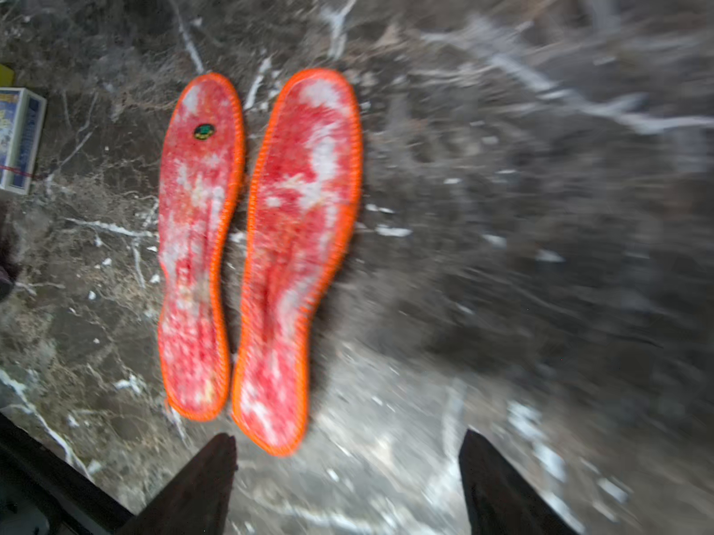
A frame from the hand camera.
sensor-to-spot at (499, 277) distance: 172 millimetres
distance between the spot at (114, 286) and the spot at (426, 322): 252 millimetres
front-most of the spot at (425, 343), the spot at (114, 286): The spot at (425, 343)
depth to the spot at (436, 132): 188 millimetres
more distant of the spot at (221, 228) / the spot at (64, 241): The spot at (64, 241)
